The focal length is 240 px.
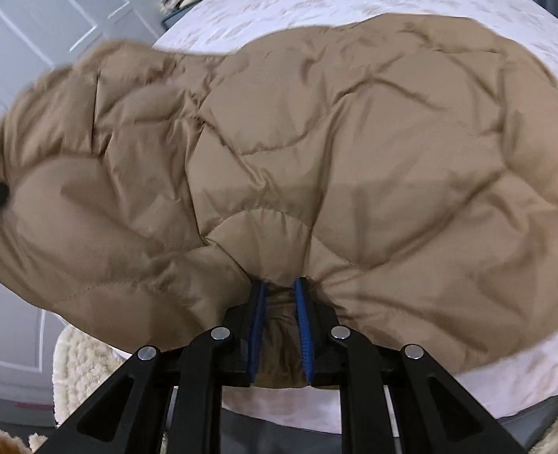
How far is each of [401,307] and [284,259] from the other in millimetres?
63

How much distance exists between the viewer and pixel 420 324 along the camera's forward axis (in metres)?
0.093

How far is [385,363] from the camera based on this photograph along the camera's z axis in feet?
0.211

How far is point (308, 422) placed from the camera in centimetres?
12.6

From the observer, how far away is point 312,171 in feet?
0.393

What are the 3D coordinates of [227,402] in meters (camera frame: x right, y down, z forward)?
(-0.039, 0.135, 0.148)

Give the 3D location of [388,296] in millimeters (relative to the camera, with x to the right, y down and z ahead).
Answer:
(50, 32, 101)

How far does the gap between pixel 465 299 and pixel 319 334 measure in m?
0.073

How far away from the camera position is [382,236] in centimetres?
10.7

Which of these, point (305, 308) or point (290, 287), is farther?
point (290, 287)

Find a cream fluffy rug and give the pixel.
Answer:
(85,366)

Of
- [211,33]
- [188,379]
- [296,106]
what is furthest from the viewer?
[211,33]

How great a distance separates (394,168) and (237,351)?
10.3 centimetres

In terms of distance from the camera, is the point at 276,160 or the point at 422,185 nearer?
the point at 422,185

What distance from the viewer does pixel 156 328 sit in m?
0.097

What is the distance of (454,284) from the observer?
8.9cm

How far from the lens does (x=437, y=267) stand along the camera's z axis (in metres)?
0.094

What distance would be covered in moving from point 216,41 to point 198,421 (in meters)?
0.561
